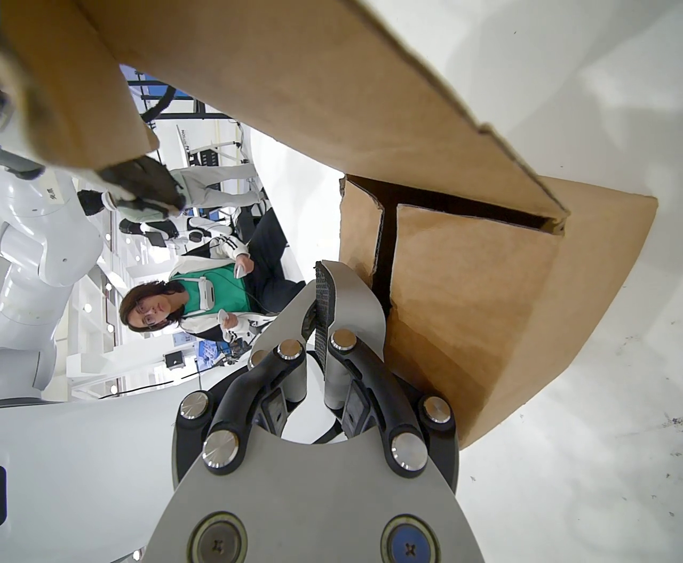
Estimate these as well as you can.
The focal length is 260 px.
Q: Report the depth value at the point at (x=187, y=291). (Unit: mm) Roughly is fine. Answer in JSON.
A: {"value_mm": 1147}
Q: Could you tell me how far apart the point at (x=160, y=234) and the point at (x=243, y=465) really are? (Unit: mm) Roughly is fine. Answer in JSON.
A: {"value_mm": 2596}
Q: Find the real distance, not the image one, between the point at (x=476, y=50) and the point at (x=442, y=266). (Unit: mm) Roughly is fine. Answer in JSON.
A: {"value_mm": 127}
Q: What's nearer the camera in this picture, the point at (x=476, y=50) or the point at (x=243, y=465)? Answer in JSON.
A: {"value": "point at (x=243, y=465)"}
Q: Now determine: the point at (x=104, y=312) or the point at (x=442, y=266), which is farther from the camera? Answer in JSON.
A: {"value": "point at (x=104, y=312)"}
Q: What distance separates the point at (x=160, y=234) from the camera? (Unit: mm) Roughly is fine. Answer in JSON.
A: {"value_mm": 2228}
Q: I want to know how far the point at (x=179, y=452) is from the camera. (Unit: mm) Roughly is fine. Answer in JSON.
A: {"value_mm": 65}
